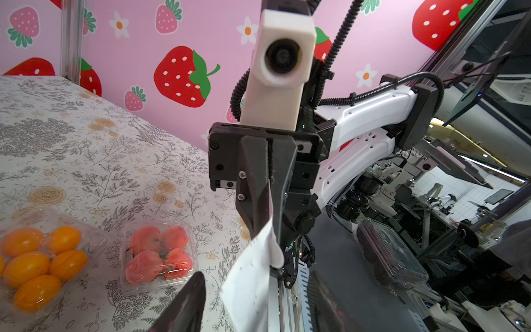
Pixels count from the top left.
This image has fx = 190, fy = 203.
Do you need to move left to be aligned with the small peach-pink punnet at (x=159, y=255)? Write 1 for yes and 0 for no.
1
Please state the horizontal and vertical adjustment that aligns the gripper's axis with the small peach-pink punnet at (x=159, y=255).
14.1 centimetres to the left and 12.8 centimetres down
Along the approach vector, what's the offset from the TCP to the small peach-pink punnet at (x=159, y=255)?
roughly 12.2 centimetres
